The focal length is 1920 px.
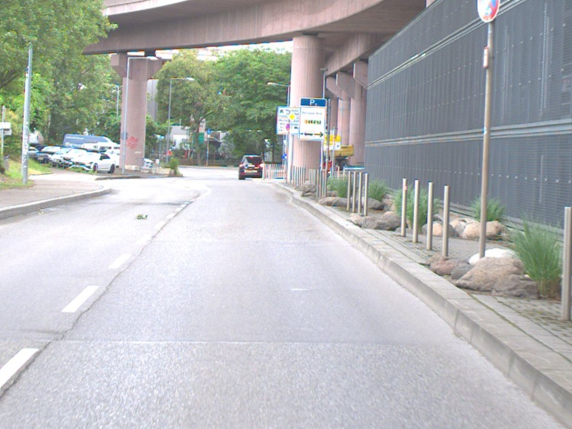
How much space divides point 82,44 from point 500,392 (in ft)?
218

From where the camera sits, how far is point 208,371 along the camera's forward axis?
12905 millimetres

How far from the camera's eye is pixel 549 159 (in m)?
35.4

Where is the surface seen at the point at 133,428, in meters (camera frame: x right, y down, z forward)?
(-0.82, 1.15, 10.38)

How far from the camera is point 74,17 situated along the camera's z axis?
7035 cm

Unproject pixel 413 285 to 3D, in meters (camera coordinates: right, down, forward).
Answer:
(1.34, 0.75, 20.28)

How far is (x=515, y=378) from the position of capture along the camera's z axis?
12799 mm

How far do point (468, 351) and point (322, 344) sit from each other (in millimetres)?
1138

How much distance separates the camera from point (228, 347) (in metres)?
14.5

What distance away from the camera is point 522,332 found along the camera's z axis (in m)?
14.1

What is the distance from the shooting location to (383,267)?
78.2 feet

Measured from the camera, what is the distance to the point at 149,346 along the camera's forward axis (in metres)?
14.5

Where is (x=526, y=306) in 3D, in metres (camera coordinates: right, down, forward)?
(2.07, 0.78, 16.57)

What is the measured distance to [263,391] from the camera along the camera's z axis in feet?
39.2
